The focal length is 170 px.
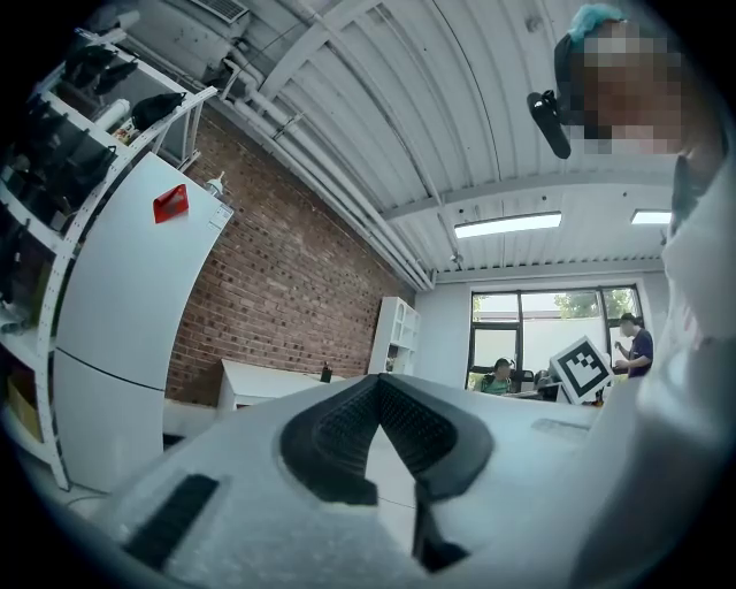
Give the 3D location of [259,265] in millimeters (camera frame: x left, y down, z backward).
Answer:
(950, -221, -1285)

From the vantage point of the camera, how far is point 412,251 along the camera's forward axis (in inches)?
116.04

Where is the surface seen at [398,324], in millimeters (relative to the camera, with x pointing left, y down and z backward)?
(-356, 476, -2436)

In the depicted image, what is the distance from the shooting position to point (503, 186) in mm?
1363

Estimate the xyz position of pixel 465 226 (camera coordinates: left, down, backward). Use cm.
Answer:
(-99.9, -71.8, -170.4)

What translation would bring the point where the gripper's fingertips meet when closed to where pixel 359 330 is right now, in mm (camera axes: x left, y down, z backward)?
(194, 461, -2134)

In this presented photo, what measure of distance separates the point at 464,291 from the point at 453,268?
0.50 m

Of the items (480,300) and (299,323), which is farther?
(480,300)

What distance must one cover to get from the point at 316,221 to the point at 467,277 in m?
2.81

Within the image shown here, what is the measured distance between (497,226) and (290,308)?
2237mm

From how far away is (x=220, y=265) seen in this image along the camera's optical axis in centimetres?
103.6

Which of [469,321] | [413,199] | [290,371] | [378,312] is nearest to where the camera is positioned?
[290,371]

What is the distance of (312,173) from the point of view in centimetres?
144.3

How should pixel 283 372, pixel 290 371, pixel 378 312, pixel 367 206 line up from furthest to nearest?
pixel 378 312
pixel 367 206
pixel 290 371
pixel 283 372

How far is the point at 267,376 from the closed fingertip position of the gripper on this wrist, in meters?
1.34

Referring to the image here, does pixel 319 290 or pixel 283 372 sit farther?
pixel 319 290

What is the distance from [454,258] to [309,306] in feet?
6.43

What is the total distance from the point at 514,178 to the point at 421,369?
10.323ft

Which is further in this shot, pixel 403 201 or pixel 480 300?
pixel 480 300

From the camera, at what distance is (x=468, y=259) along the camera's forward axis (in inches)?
112.71

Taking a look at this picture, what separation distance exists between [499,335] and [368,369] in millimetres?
2505

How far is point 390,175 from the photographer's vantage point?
1.76 metres

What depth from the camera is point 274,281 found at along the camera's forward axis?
54.63 inches

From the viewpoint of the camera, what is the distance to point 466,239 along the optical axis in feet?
7.96

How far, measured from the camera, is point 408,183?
5.945 ft

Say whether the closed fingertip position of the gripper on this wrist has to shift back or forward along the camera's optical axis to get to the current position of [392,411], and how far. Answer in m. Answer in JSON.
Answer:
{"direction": "back", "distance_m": 0.018}

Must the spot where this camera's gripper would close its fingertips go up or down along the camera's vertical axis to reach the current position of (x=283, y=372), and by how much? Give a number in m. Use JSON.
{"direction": "down", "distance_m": 0.647}
